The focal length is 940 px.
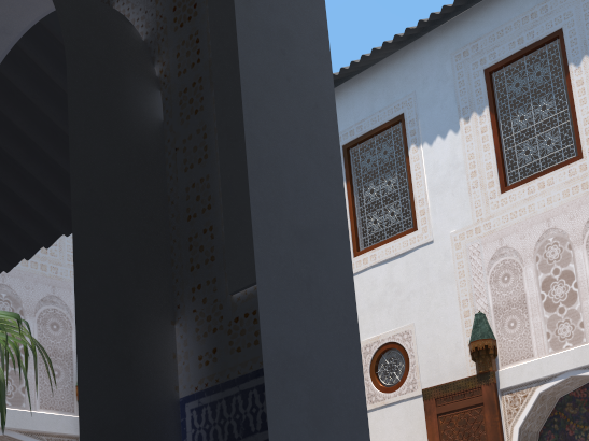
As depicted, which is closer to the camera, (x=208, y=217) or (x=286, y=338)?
(x=286, y=338)

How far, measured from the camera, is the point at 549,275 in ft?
20.3

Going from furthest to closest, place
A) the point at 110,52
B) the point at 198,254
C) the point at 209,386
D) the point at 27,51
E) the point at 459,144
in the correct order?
the point at 459,144 > the point at 27,51 > the point at 110,52 > the point at 198,254 > the point at 209,386

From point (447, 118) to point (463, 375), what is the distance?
1.95m

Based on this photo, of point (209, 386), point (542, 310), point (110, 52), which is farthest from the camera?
point (542, 310)

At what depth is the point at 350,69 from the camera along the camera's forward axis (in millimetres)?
8047

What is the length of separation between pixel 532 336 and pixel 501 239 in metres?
0.76

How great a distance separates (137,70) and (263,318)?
1.92 feet

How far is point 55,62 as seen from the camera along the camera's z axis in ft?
8.24

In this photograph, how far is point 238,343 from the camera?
3.81ft

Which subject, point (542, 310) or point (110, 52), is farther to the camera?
point (542, 310)

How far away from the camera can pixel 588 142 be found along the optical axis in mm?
6278

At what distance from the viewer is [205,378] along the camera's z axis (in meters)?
1.19

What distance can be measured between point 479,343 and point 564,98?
10.2 ft

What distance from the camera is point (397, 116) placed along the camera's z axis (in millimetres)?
7585

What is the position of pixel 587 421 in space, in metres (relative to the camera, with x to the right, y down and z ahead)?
(1.93, 1.29, 5.98)

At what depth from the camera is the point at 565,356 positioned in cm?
593

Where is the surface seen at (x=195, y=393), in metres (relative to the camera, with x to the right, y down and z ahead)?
(-0.13, 0.22, 1.20)

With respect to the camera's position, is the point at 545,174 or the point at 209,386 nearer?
the point at 209,386

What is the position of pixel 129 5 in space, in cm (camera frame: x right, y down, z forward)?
(-24, -30, 151)

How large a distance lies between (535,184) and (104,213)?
5.57m

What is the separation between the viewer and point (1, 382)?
14.9ft

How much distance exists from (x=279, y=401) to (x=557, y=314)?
5474 millimetres
